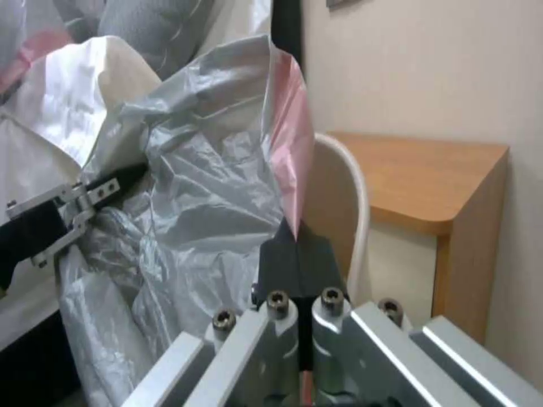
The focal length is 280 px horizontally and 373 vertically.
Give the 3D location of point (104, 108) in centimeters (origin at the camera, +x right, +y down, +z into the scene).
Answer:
(-19.9, -8.7, 33.1)

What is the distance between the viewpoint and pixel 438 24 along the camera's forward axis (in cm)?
53.4

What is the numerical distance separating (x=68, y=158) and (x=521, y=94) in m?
0.735

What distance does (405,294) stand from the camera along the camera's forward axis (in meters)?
0.352

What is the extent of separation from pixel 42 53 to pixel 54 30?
0.130 feet

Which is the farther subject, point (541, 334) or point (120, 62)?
point (541, 334)

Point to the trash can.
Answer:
(337,193)

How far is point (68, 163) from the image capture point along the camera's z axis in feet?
1.287

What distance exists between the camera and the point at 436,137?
57.7 centimetres

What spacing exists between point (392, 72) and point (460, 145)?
0.626ft

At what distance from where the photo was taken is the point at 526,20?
0.446 m

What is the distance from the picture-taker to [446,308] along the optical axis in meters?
0.328

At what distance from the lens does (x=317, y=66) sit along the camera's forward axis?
2.486ft

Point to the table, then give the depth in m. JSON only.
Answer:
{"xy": [418, 170], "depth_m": 0.424}

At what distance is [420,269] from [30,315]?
0.517 m

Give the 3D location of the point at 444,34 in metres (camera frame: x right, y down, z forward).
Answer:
(0.339, -0.249, 0.530)

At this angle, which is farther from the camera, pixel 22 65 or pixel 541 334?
pixel 541 334

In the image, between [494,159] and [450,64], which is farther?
[450,64]

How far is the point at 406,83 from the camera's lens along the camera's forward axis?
599 millimetres
